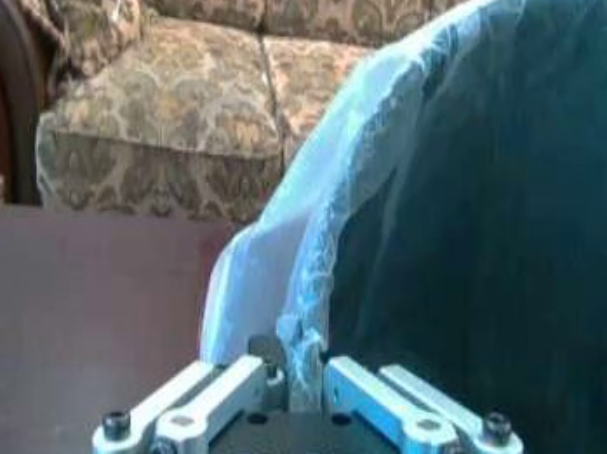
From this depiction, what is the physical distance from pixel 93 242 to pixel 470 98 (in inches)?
24.27

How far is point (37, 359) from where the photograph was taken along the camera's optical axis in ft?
1.936

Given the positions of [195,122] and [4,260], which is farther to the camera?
[195,122]

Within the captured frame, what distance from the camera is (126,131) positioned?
3.782 ft

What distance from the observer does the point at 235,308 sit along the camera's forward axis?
23.6 centimetres

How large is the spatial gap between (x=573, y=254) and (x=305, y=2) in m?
1.462

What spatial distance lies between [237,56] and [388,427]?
4.589 ft

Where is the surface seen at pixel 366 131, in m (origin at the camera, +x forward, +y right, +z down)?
(0.223, 0.024, -0.029)

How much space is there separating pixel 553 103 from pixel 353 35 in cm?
150.1

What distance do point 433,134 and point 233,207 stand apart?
99.8cm

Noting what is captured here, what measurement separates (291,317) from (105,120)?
3.436 ft

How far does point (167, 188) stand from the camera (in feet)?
3.925

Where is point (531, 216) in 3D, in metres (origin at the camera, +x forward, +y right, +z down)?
(0.311, 0.120, -0.005)

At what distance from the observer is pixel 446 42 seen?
24.4 centimetres

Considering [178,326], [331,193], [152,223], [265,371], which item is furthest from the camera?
[152,223]

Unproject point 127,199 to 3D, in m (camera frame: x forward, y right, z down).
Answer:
(1.187, -0.380, -0.046)

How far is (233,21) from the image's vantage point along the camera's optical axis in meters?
1.642

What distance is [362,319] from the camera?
28.0 cm

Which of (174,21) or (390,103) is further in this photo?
(174,21)

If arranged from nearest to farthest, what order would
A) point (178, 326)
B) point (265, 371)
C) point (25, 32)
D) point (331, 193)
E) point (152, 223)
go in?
point (265, 371), point (331, 193), point (178, 326), point (152, 223), point (25, 32)

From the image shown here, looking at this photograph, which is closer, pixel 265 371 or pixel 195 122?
pixel 265 371

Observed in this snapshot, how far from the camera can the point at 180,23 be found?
156.3cm

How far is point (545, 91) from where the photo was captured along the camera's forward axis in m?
0.276
